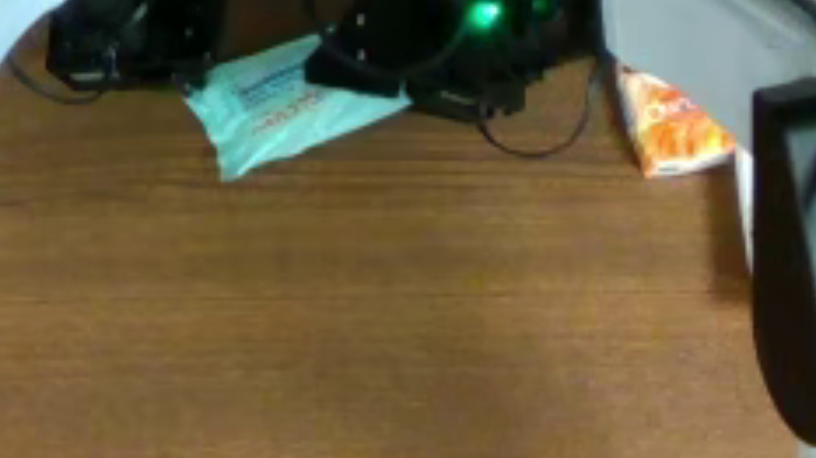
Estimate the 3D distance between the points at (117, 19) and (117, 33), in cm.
1.3
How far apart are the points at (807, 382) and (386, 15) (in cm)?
37.6
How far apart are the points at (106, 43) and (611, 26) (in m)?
0.269
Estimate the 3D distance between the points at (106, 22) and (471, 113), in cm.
21.8
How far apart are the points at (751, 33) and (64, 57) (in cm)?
40.3
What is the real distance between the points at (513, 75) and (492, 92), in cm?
3.8
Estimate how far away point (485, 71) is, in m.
0.860
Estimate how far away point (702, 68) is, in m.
0.649
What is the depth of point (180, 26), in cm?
87.0
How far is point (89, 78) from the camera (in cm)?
88.7
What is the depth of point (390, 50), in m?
0.872
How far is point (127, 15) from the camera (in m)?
0.834
